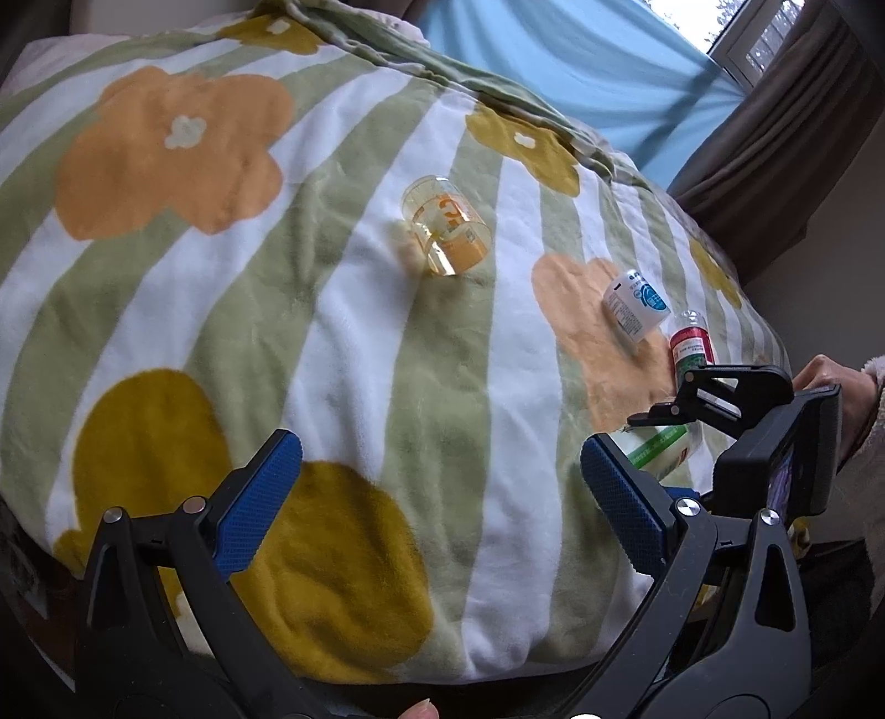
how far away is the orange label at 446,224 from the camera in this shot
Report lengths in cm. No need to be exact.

27 centimeters.

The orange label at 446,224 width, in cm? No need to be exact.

6 centimeters.

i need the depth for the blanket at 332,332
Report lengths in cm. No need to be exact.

23 centimeters.

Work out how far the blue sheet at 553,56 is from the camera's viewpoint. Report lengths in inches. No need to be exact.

31 inches.

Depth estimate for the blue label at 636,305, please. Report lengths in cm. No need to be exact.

35 centimeters.

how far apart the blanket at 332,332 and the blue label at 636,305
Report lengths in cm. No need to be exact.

33 centimeters.

